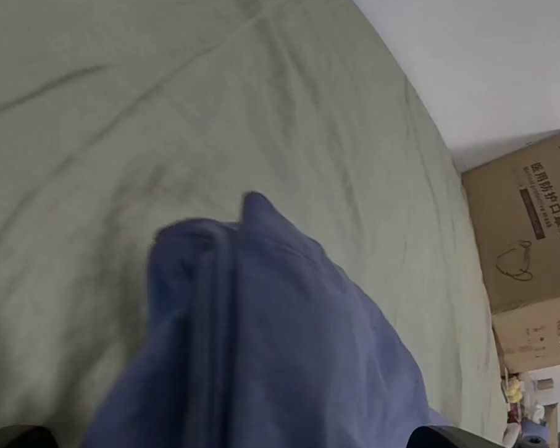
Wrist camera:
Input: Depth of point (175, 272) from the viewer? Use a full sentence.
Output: The range from the camera to point (175, 272) is 10.6 cm.
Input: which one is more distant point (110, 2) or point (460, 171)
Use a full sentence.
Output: Between point (460, 171) and point (110, 2), the one that lies farther from the camera is point (460, 171).
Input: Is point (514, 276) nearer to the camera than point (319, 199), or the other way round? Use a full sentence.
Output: The nearer to the camera, of point (319, 199) and point (514, 276), is point (319, 199).
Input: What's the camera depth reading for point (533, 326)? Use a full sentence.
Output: Relative to the camera, point (533, 326) sits at a depth of 83.9 cm.
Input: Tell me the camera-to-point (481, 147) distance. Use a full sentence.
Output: From the viewpoint of this photo, point (481, 147) is 114.8 cm away.
